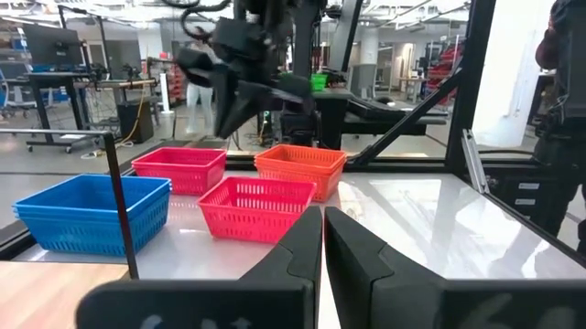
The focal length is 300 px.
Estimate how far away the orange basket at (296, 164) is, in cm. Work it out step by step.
Physical size ≈ 15.8 cm
Opposite edges: (256, 167), (340, 177)
Apparent size = √((340 − 256)² + (177 − 167)²) = 85 px
Depth = focal length × physical size / apparent size = 300 × 15.8 / 85 = 55.8 cm
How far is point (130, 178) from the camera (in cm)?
44.0
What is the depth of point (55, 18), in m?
3.493
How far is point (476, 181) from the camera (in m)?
0.607
